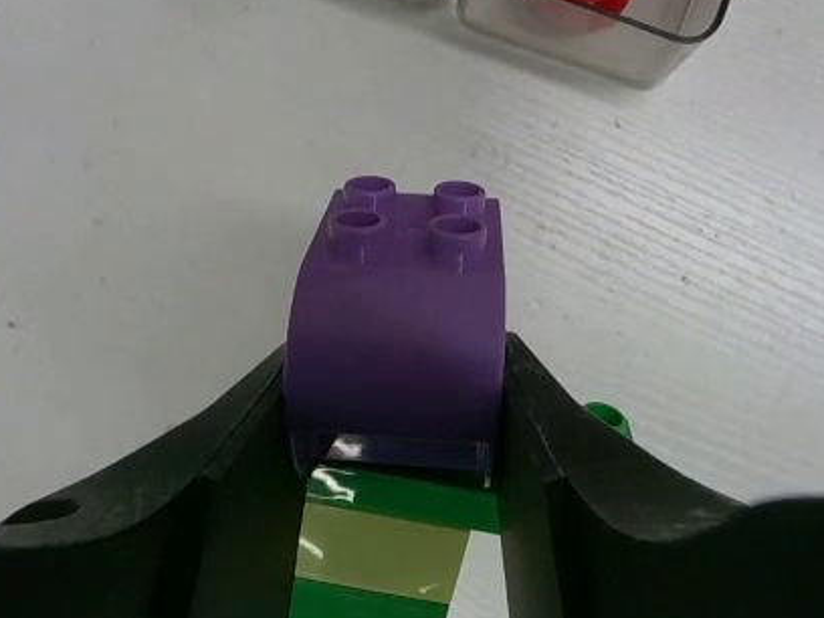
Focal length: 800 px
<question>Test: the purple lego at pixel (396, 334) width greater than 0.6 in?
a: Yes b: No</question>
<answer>a</answer>
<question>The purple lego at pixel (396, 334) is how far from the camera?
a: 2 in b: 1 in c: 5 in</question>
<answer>c</answer>
